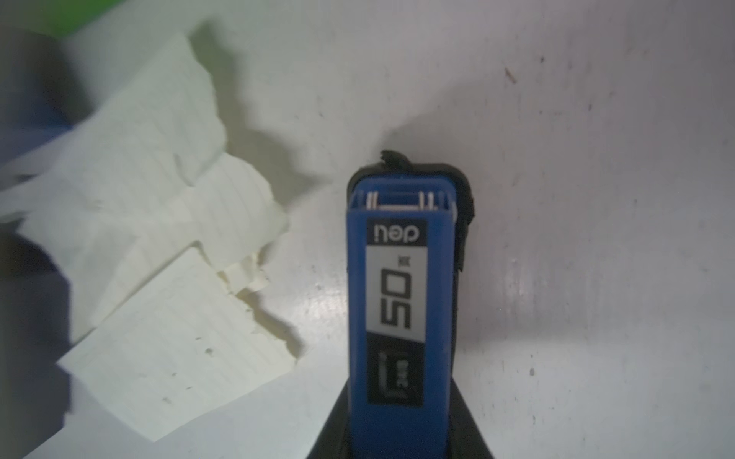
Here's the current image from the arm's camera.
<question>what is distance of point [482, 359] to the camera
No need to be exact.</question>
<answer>0.11 meters</answer>
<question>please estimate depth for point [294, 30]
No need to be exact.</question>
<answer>0.09 meters</answer>
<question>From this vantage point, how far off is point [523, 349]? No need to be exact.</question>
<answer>0.11 meters</answer>
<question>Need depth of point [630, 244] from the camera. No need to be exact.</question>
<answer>0.09 meters</answer>
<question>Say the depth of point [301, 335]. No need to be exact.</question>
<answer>0.12 meters</answer>
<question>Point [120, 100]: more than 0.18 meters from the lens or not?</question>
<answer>no</answer>
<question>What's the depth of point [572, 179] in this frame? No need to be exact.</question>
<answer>0.09 meters</answer>
